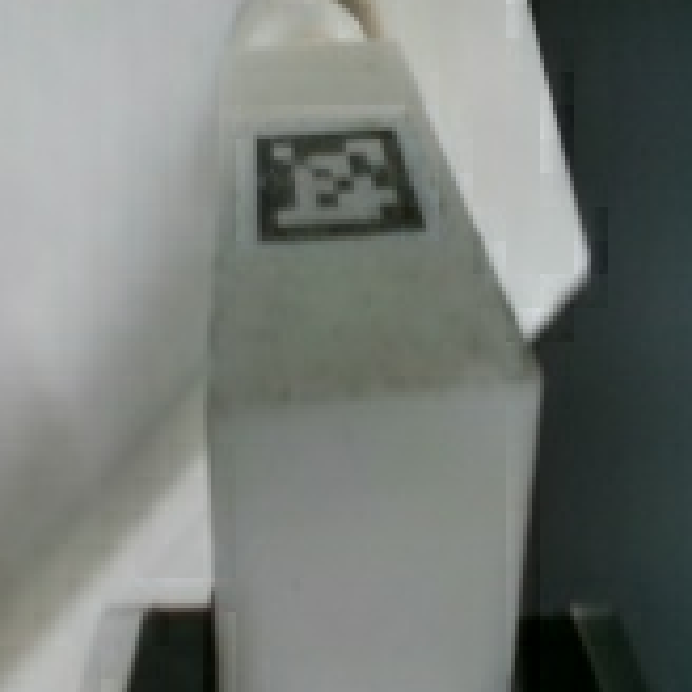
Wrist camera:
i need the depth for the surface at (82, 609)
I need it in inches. 5
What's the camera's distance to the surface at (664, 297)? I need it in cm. 18
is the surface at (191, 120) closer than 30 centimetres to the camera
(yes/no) Yes
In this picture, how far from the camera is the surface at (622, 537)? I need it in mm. 198
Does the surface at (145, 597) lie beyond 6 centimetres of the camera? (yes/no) Yes
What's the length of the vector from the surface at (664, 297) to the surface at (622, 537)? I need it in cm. 4
